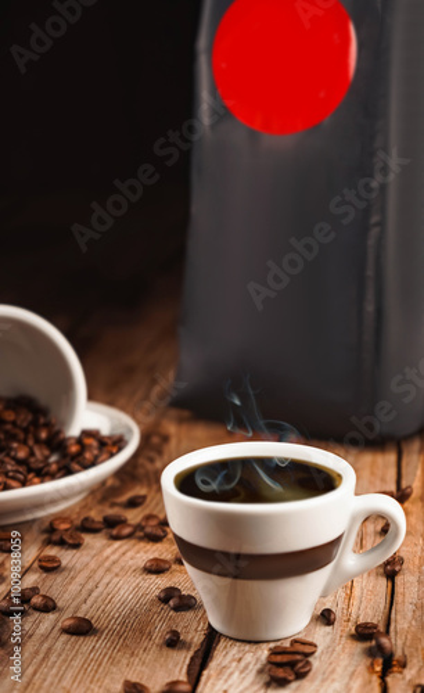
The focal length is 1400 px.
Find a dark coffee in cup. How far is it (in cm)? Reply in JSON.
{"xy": [257, 480], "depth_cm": 50.7}
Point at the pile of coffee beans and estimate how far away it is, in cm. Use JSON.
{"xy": [290, 661], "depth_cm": 48.8}
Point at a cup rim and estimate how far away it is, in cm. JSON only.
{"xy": [258, 452], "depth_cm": 52.2}
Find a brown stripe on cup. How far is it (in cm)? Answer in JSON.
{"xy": [258, 560], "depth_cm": 48.2}
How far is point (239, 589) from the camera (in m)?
0.49
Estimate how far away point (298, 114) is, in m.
0.67
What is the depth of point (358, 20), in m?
0.65
